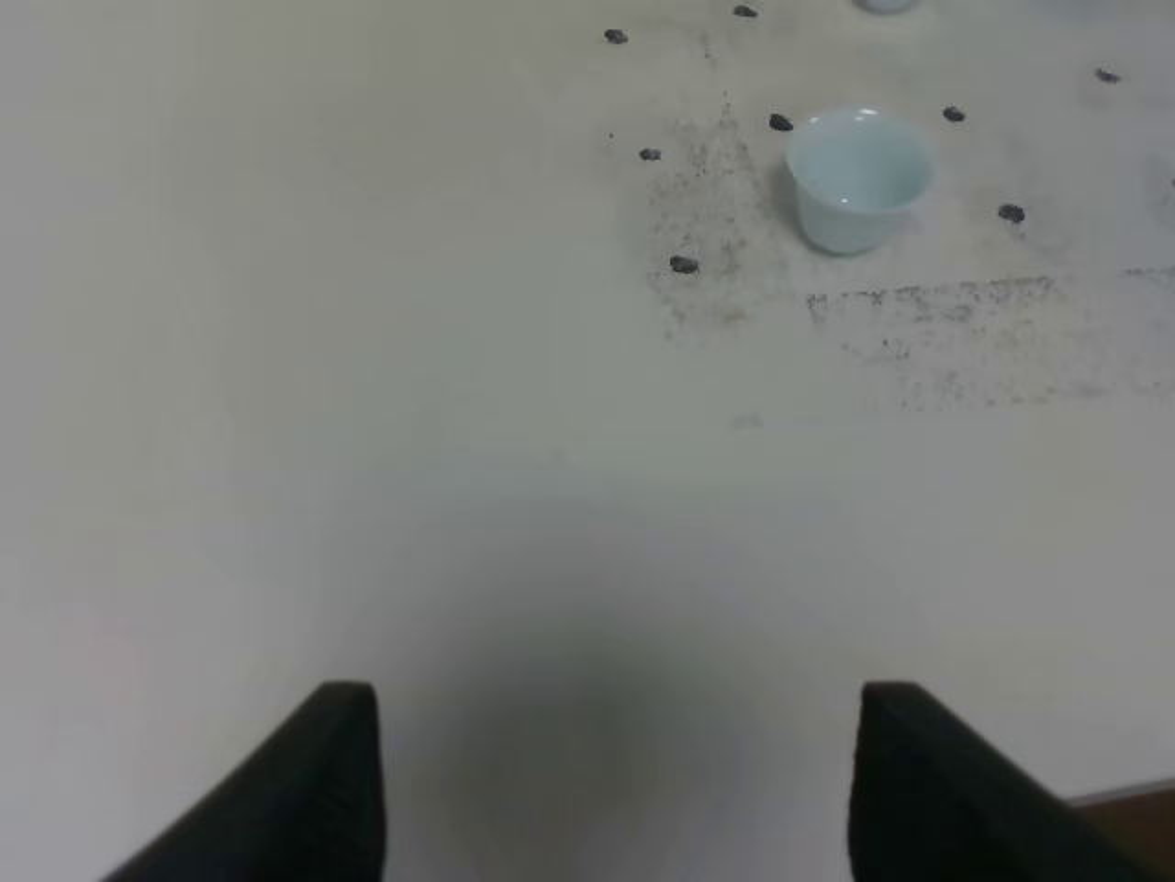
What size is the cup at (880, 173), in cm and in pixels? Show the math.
True size ≈ 5.2 cm
Edge pixels: (797, 191), (934, 163)
Size in the image = √((934 - 797)² + (191 - 163)²) = 140 px
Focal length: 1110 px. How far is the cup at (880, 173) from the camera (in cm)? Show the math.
Distance = focal length · true size / size in the image = 1110 · 5.2 / 140 = 41.2 cm
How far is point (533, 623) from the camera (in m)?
0.354
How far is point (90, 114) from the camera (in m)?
0.478
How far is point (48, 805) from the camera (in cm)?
31.7
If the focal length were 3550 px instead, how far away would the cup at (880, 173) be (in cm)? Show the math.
Distance = focal length · true size / size in the image = 3550 · 5.2 / 140 = 131.9 cm
